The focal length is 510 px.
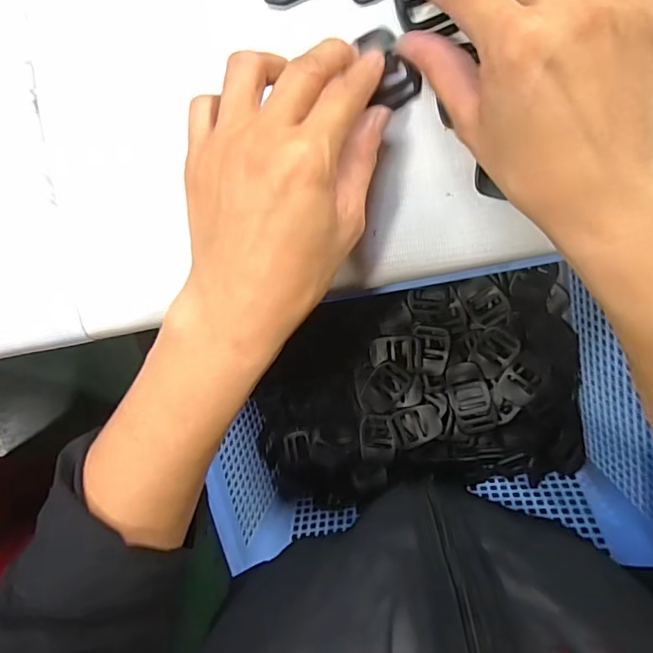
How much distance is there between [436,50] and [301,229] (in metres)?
0.10

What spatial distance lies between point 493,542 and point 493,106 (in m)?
0.21

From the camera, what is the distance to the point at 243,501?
0.41 metres

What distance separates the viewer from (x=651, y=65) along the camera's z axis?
17.1cm

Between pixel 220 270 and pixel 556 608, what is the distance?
7.59 inches

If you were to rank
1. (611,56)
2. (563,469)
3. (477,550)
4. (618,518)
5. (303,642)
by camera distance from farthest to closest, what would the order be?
(563,469), (618,518), (477,550), (303,642), (611,56)

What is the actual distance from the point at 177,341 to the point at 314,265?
0.215ft

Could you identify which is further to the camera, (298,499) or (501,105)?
(298,499)

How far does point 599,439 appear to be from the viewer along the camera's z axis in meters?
0.41

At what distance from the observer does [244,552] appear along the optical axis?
401 millimetres

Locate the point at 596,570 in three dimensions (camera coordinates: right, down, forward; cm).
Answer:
(12.5, 11.2, 25.6)

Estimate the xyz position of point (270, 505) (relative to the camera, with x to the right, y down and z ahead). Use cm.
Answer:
(-4.9, 14.9, 44.8)

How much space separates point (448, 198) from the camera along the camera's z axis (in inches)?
9.65

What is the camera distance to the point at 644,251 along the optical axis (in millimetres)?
187

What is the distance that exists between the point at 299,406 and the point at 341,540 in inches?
4.86

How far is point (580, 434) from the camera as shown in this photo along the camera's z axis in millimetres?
423

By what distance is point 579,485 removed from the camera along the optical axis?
42.0 centimetres

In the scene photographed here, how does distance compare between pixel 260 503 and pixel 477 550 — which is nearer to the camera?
pixel 477 550

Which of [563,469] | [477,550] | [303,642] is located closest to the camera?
[303,642]

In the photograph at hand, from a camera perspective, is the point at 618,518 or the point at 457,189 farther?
the point at 618,518

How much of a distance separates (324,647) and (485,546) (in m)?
0.10

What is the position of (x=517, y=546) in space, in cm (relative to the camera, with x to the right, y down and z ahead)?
(9.6, 10.9, 27.5)

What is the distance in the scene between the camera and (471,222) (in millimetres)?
247
